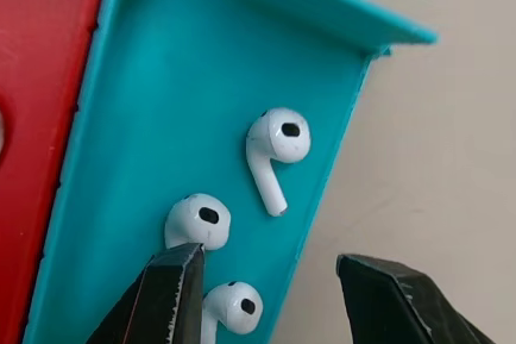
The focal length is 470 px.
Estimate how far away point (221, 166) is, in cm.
13.5
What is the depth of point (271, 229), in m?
0.15
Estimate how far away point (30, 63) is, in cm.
11.6
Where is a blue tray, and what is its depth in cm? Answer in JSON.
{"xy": [213, 38], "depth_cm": 12.4}
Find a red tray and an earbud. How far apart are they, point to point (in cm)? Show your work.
Red tray: at (1, 20), depth ≈ 11.2 cm
Earbud: at (278, 135), depth ≈ 12.6 cm
Offset across the image ≈ 7.3 cm
Depth offset = 12.6 - 11.2 = 1.4 cm
Total distance = sqrt(offset across the image^2 + depth offset^2) = sqrt(7.3^2 + 1.4^2) = 7.4 cm
